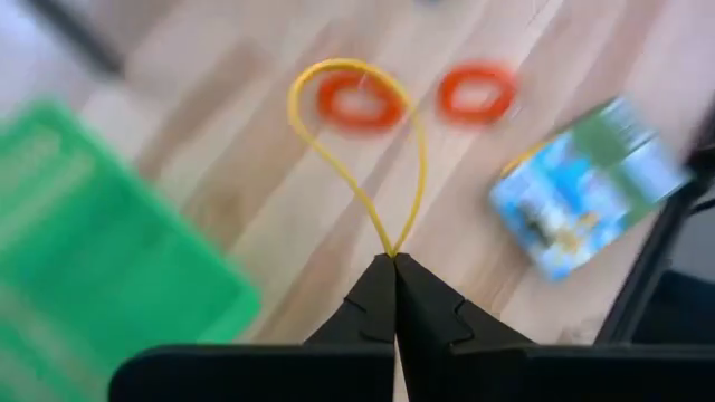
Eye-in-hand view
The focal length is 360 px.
nearer of the spot at x=581, y=47 and the spot at x=73, y=204 - The spot at x=73, y=204.
nearer of the spot at x=457, y=353 and the spot at x=210, y=193 - The spot at x=457, y=353.
distance camera to the spot at x=517, y=225 - 22.7 centimeters.
the spot at x=569, y=216 depth from viewpoint - 22.3 centimeters.
distance from camera to the spot at x=297, y=155 - 23.9 centimeters.
distance from the spot at x=457, y=353 to the spot at x=569, y=216 - 20.3 centimeters.
Euclidean distance the spot at x=210, y=193 to the spot at x=297, y=155 - 6.1 centimeters.
